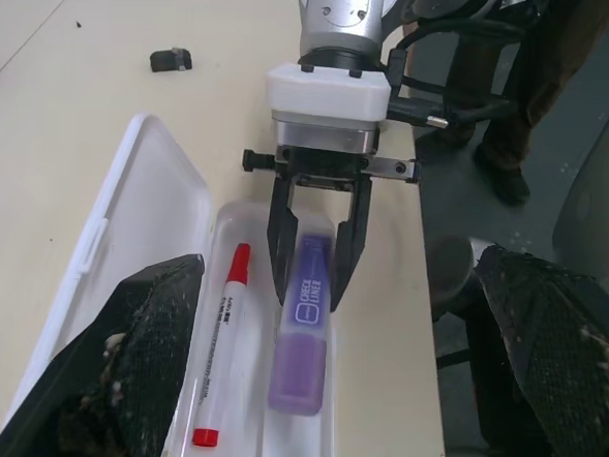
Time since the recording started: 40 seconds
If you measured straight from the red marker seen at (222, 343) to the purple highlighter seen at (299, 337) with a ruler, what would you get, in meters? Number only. 0.048
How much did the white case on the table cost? I can't tell from the photo.
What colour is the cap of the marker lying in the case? Red.
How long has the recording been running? 40 seconds.
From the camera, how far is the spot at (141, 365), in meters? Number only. 0.066
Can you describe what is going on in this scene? A robot gripper with two dark fingers is reaching down around a purple pen-like item in an open white case on a pale table. A white marker with red ends lies beside it in the case. Dark gripper jaws show at the sides of the view, and a person's legs and shoes are visible in the background.
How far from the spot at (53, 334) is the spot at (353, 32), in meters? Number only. 0.193
